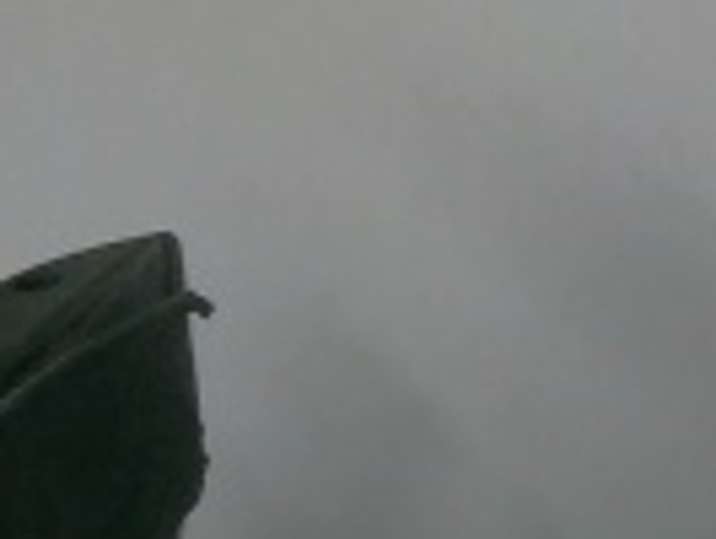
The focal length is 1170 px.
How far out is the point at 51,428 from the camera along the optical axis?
2.84 inches

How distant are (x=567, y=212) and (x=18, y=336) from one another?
0.279 ft

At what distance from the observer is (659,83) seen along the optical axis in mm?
152

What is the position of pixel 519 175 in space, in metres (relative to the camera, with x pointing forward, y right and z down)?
(0.149, 0.021, -0.012)

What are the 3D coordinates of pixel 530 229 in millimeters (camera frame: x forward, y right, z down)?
(145, 21, -5)

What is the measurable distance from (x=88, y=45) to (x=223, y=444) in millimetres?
66

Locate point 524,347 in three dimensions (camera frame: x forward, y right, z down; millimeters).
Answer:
(137, 20, 9)

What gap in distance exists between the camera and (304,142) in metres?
0.159

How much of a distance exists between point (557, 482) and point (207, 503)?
1.50 inches

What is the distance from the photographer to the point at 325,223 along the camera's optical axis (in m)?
0.151

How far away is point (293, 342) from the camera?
14.4cm

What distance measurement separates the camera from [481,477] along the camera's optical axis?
13.0cm

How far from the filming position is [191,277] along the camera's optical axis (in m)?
0.149

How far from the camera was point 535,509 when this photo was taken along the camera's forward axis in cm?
12.7

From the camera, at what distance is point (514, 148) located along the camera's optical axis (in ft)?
0.497
